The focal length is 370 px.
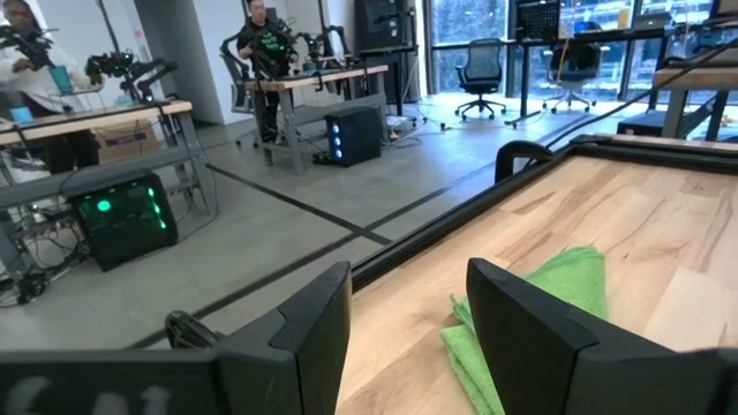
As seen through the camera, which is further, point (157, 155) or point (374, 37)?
point (374, 37)

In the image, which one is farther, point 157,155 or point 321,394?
point 157,155

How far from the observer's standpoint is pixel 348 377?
29.4 cm

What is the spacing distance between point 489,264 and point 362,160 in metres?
3.45

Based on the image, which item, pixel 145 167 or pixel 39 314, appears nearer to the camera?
pixel 39 314

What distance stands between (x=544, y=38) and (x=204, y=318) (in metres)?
4.09

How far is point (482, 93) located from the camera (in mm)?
4782

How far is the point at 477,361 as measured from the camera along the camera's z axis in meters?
0.28

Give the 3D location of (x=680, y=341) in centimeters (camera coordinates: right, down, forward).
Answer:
(24.7, 10.5, 29.6)

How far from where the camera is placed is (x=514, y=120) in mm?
4370

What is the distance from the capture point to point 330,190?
3.00 metres

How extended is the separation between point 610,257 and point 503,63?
5.05 meters

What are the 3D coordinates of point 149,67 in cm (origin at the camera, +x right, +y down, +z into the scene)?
(-153.1, -98.4, 253.6)

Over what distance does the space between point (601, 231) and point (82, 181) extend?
2.57 meters

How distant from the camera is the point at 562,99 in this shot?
4.60 m

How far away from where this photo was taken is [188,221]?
2.71 m

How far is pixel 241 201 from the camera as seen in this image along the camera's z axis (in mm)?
2984

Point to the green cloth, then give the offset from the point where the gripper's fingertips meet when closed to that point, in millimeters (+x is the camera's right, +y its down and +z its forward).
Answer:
(579, 284), offset (165, 43, 204)
